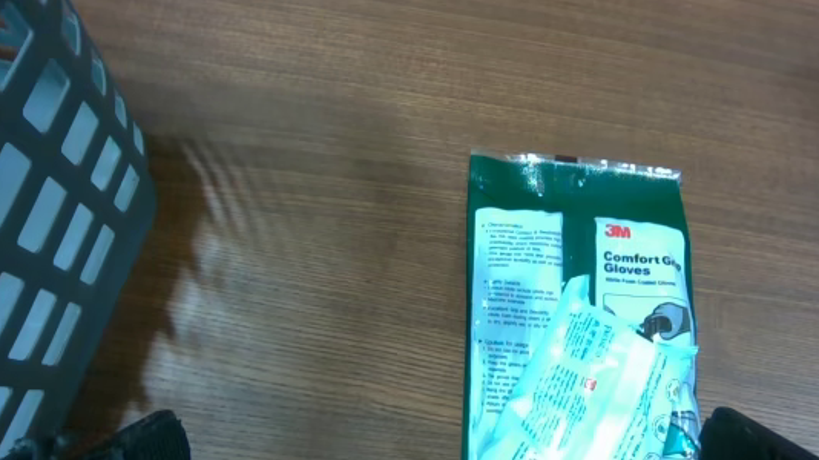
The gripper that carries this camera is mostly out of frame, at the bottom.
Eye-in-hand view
**fingers to the package seen at (x=571, y=453) how far
[A] 0.24 m
[B] 0.15 m**
[B]

